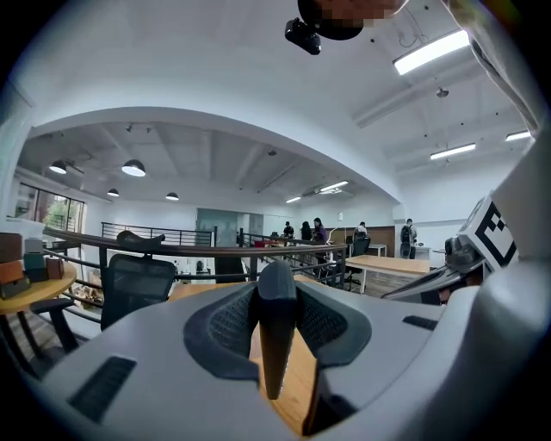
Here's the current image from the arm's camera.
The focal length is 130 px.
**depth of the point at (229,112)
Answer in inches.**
Estimated at 43.4 in.

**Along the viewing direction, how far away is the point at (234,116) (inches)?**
The depth is 44.3 in.

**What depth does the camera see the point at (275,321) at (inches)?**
About 3.7 in.

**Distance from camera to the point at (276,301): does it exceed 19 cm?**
no

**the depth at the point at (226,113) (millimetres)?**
I'd estimate 1090 mm.

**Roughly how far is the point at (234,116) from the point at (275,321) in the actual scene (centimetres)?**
It comes to 162.3 cm.

